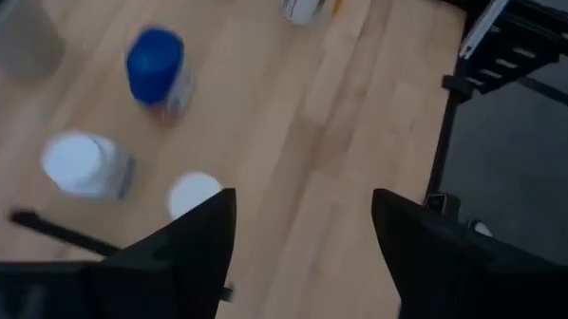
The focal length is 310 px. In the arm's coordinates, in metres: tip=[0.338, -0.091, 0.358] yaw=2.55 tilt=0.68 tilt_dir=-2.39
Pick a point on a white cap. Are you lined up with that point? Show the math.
White cap: at (197, 186)
Spot straight below the gripper: (251, 233)
Offset right in the image ≈ -0.053 m
Offset up in the image ≈ 0.033 m
Image right, in the arm's axes = (cos(yaw), sin(yaw)) = (cos(2.55), sin(2.55)) = (-0.830, 0.558)
Image up, in the arm's axes = (-sin(yaw), cos(yaw)) = (-0.558, -0.830)
Move = offset right × image right + offset up × image up = -0.053 × (-0.830, 0.558) + 0.033 × (-0.558, -0.830) = (0.026, -0.057) m
New position = tip + move = (0.338, -0.091) + (0.026, -0.057) = (0.364, -0.148) m
Length of the move = √(0.026² + (-0.057)²) = 0.063 m
Lined up (within 0.02 m)? 0.063 ≥ 0.02, so no
